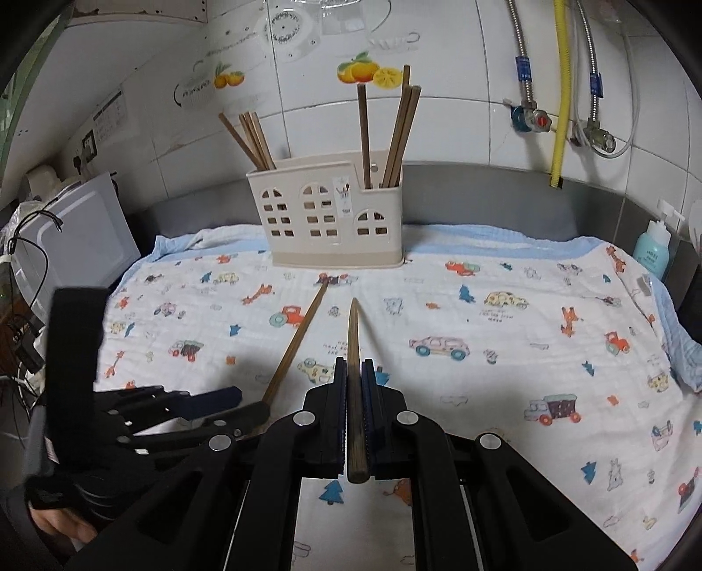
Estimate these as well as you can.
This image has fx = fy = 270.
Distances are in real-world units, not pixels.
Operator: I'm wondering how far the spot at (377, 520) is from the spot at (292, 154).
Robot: 49.3 cm
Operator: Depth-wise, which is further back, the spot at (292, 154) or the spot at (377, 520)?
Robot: the spot at (292, 154)
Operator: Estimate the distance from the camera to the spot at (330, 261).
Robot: 36.1 cm
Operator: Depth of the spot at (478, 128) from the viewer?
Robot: 32.4 cm
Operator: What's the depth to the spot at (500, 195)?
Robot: 36.2 cm
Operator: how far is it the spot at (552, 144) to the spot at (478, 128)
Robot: 13.8 cm
